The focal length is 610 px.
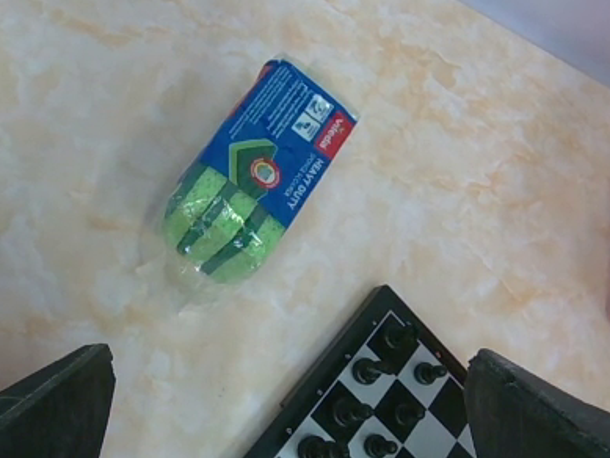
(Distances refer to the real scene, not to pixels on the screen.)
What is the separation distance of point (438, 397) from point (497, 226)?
163mm

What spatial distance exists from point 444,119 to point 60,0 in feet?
0.991

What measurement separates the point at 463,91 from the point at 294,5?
0.530ft

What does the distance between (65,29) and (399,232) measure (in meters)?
0.268

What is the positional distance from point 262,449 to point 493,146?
325 mm

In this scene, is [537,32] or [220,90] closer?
[220,90]

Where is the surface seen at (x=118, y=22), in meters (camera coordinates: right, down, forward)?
(-0.125, -0.137, 0.416)

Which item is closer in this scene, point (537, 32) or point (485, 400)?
point (485, 400)

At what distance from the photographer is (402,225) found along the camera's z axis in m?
0.468

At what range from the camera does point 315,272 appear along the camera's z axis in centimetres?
42.4

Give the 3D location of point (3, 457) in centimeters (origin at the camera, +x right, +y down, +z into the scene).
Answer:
(-4.7, 3.5, 9.0)

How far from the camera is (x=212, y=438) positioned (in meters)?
0.359

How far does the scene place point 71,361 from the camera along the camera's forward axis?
0.128m

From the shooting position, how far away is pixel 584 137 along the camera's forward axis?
1.933 ft

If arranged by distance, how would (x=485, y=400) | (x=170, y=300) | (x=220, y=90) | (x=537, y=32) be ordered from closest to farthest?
(x=485, y=400) < (x=170, y=300) < (x=220, y=90) < (x=537, y=32)

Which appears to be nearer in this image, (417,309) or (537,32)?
(417,309)

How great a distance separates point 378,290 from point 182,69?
202 millimetres

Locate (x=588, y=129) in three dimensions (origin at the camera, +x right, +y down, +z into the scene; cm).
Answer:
(26.6, -9.2, 59.5)

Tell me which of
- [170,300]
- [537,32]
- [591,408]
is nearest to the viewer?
[591,408]

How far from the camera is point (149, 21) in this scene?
1.399 feet

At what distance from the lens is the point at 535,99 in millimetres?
575

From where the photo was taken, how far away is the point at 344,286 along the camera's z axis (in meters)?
0.431

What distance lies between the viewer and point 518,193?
20.87 inches
